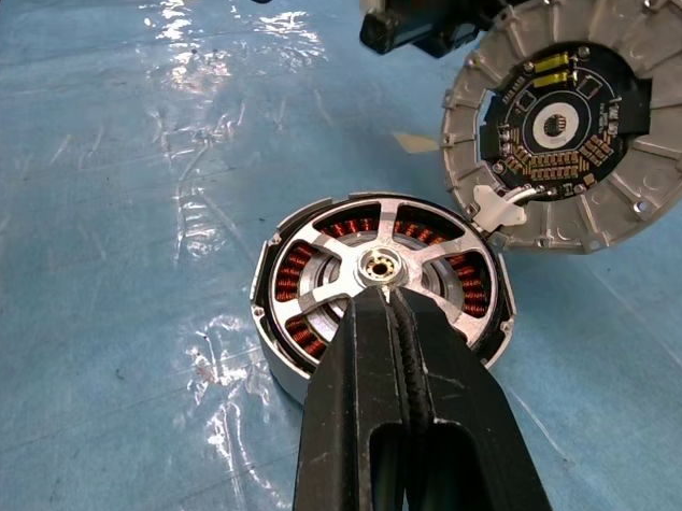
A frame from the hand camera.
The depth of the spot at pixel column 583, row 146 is 13.9 cm.
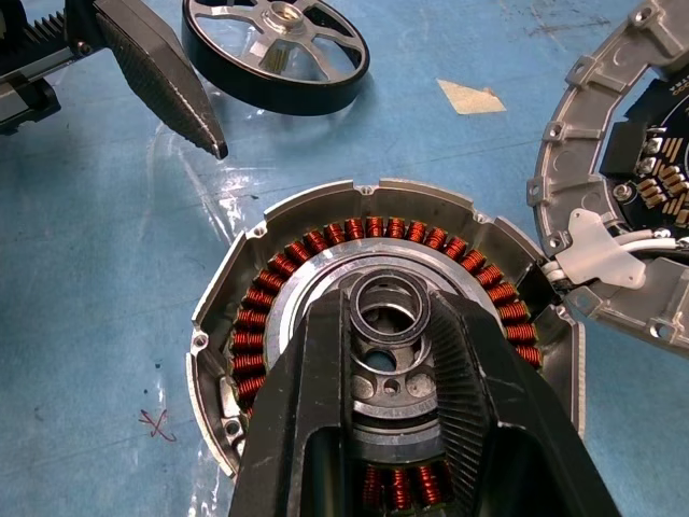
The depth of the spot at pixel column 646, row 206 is 9.7 cm.
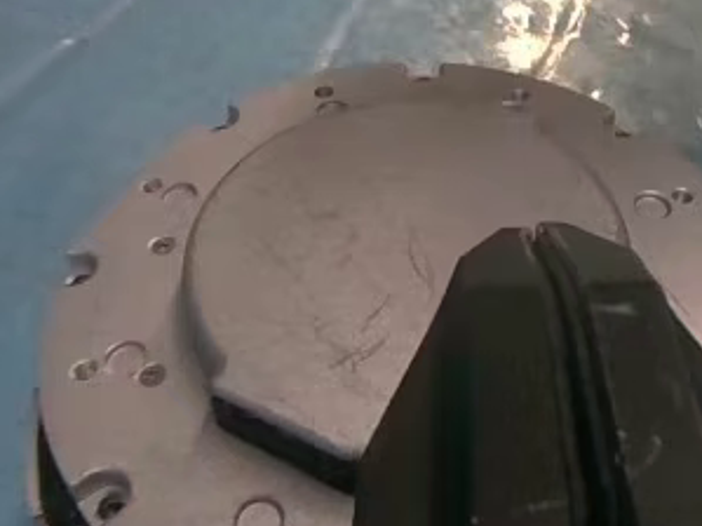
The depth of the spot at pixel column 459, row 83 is 14.5 cm.
